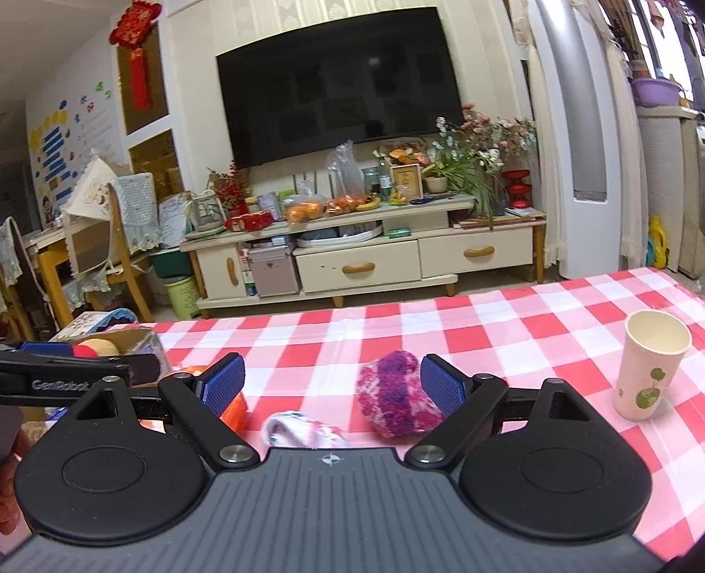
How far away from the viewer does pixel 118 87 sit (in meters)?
1.42

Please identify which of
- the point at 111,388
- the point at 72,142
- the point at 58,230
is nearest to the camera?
the point at 111,388

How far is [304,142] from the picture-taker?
1388 mm

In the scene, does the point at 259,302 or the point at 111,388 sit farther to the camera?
the point at 259,302

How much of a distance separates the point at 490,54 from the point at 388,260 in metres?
1.09

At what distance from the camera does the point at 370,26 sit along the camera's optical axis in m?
1.14

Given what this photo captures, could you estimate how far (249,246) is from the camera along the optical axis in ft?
4.50

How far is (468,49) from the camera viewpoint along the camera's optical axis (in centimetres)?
113.6

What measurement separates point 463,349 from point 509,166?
1269mm

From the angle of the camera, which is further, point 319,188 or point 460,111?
point 319,188

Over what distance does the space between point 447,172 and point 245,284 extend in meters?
1.00

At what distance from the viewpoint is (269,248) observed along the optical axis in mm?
1329

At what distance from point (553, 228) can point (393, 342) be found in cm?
110.4

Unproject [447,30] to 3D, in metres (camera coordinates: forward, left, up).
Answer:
(1.119, -0.512, 1.136)

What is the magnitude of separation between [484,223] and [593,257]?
485 mm

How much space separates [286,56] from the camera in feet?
4.09

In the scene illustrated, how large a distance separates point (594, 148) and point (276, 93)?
1.35 m

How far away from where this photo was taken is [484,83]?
118.5cm

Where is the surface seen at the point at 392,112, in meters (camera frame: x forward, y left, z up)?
(1.283, -0.249, 0.725)

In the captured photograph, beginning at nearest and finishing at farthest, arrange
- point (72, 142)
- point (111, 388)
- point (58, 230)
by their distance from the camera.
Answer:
point (111, 388), point (58, 230), point (72, 142)

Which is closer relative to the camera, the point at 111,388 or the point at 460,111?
the point at 111,388

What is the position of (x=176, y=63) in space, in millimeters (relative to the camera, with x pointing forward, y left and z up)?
(1349, 851, 1173)

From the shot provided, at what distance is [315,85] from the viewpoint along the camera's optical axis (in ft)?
4.21
